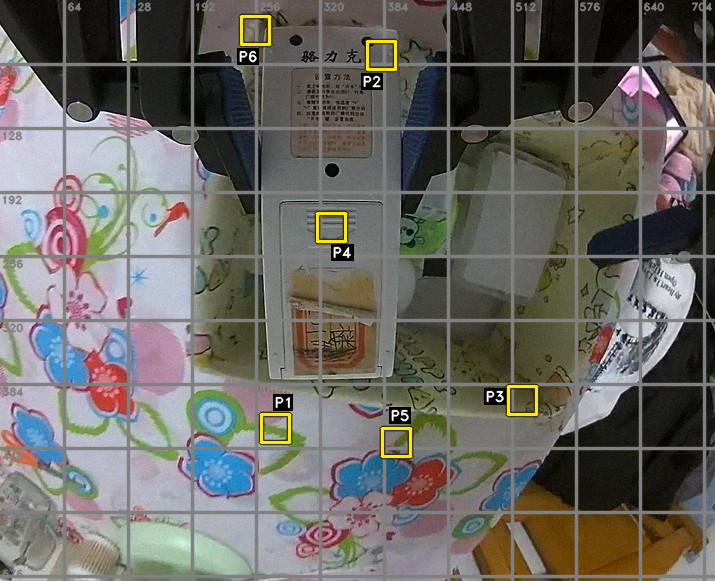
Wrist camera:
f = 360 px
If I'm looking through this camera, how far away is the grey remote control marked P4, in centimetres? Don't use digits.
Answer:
eleven centimetres
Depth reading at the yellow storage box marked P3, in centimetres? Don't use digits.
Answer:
eighteen centimetres
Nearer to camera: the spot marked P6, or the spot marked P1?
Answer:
the spot marked P6
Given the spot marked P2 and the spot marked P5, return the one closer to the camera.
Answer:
the spot marked P2
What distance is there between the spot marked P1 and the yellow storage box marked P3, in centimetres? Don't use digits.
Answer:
nineteen centimetres
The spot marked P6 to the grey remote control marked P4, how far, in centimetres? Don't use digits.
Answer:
eight centimetres
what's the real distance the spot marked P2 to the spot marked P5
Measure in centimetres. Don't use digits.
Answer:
twenty-eight centimetres
